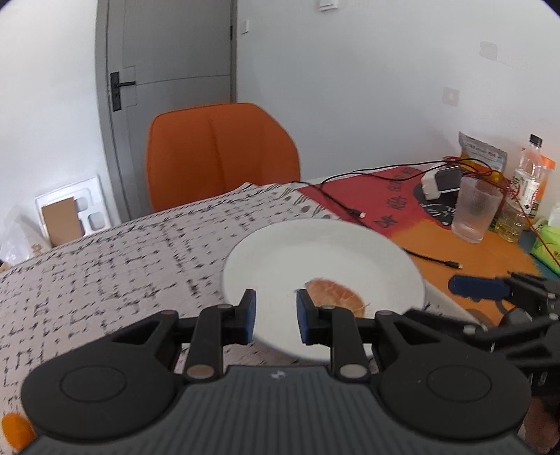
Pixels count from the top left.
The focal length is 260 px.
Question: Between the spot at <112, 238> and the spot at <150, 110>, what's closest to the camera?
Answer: The spot at <112, 238>.

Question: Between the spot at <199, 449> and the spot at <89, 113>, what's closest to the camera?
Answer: The spot at <199, 449>.

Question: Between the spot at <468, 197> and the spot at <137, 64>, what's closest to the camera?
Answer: The spot at <468, 197>.

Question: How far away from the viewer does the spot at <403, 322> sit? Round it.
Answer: 8 centimeters.

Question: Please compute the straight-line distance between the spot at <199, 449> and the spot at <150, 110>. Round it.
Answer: 165 centimeters.

